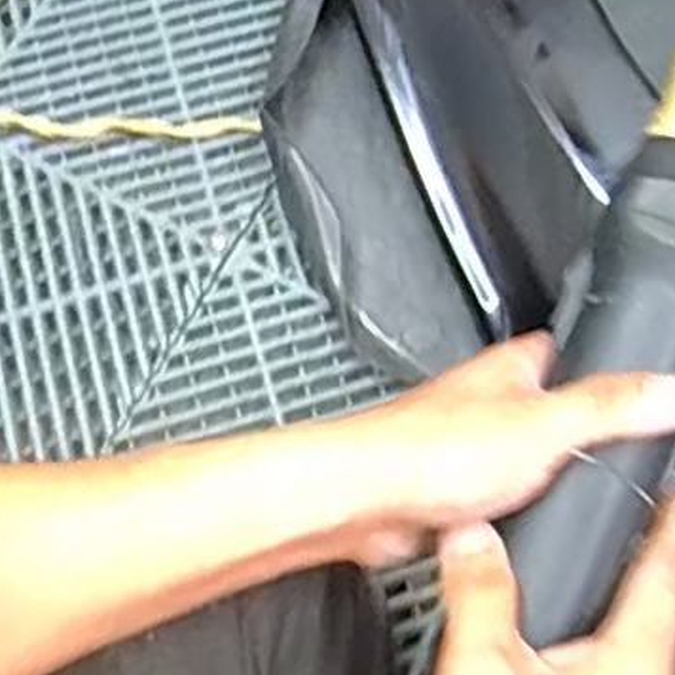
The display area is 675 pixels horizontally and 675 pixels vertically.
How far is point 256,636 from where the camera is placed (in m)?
0.430

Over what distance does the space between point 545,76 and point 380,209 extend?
12.4 centimetres

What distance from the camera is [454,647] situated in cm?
34.5

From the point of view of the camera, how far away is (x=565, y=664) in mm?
348

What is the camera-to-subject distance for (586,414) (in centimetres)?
36.4

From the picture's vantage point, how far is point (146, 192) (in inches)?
25.83

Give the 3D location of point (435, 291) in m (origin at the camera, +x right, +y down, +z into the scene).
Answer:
(0.056, -0.027, 0.616)

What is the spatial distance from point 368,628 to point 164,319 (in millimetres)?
241

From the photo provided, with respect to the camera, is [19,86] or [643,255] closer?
[643,255]

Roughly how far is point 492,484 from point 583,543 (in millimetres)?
43

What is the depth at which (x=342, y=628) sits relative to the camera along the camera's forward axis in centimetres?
45.1

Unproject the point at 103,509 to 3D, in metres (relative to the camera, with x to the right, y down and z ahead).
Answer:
(-0.072, 0.053, 0.342)

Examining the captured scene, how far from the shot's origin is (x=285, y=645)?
436 mm

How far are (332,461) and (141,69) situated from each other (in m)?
0.406

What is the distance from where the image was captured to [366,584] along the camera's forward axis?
1.502 feet

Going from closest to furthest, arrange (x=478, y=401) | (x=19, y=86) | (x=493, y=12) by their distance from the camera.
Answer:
(x=478, y=401) < (x=493, y=12) < (x=19, y=86)

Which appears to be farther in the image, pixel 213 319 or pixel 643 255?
pixel 213 319

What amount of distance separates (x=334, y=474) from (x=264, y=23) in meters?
0.425

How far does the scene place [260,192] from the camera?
25.75 inches

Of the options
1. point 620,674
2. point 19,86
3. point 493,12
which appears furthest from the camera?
point 19,86

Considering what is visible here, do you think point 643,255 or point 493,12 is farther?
point 493,12

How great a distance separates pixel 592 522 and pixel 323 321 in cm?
26.9

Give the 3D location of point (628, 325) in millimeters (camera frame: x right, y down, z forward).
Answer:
(110, -5, 400)
